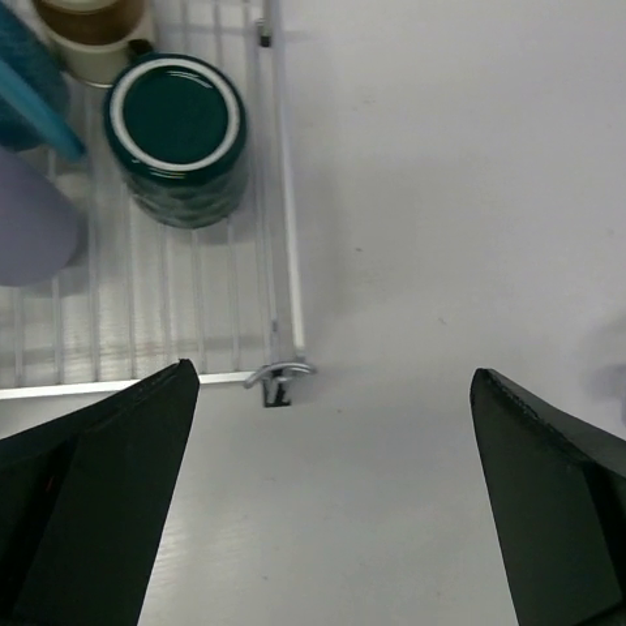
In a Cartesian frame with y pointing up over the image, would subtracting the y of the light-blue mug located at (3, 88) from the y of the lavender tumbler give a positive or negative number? negative
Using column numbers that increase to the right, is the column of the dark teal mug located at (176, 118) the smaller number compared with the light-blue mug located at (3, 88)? no
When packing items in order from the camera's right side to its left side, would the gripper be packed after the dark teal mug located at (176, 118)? no
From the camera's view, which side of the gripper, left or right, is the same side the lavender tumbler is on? left
